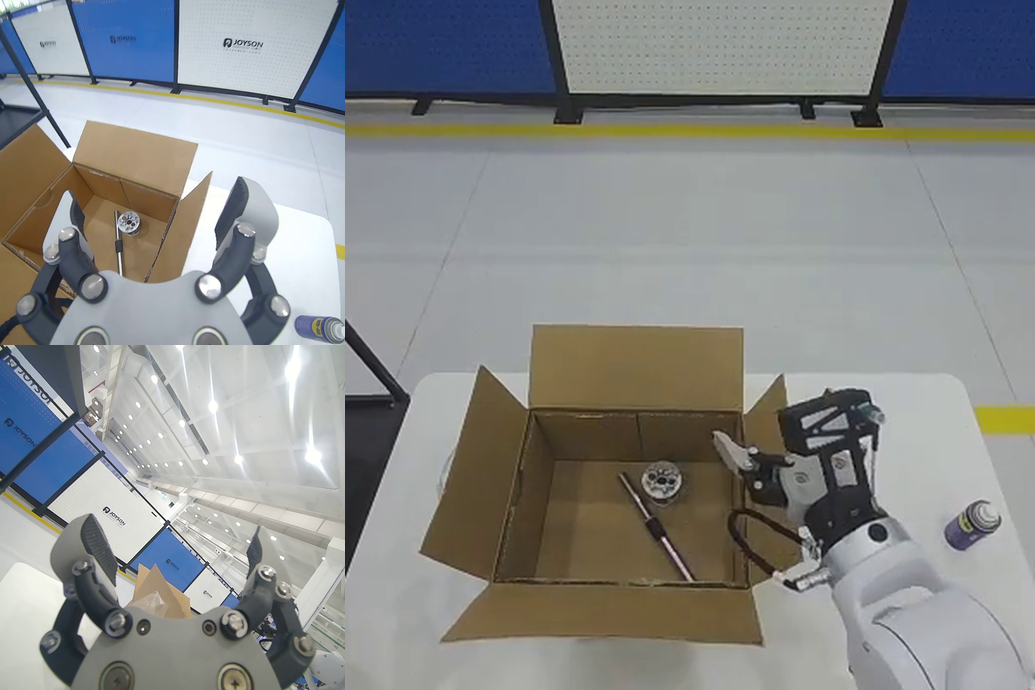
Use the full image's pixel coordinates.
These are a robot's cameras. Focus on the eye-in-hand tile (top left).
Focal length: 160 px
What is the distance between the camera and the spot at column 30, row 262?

about 26.3cm

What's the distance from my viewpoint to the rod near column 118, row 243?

about 39.5cm

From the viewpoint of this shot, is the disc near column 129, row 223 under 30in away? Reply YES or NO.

YES

